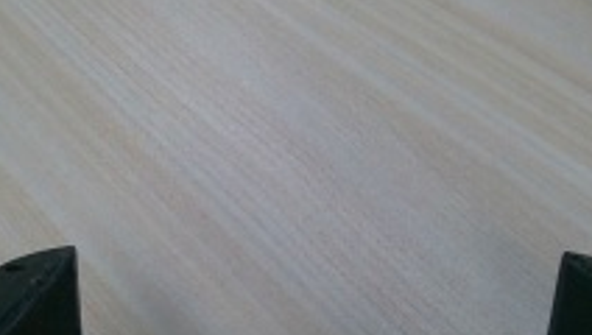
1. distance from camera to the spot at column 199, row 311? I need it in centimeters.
I'd estimate 13.2 centimeters.
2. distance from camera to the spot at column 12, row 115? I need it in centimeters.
I'd estimate 15.2 centimeters.
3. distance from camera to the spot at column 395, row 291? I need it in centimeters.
I'd estimate 13.7 centimeters.
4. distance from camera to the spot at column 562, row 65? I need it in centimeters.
I'd estimate 16.9 centimeters.
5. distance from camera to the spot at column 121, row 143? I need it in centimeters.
I'd estimate 15.0 centimeters.
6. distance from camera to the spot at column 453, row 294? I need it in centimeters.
I'd estimate 13.8 centimeters.
